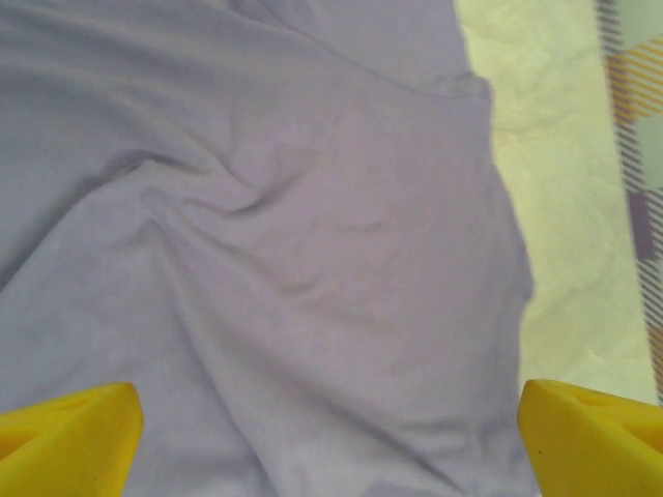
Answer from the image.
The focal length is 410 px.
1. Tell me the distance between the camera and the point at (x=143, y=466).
19.8 centimeters
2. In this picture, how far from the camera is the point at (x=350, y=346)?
26.1 centimeters
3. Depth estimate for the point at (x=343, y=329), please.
25.9 centimeters
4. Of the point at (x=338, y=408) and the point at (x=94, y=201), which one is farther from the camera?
the point at (x=338, y=408)
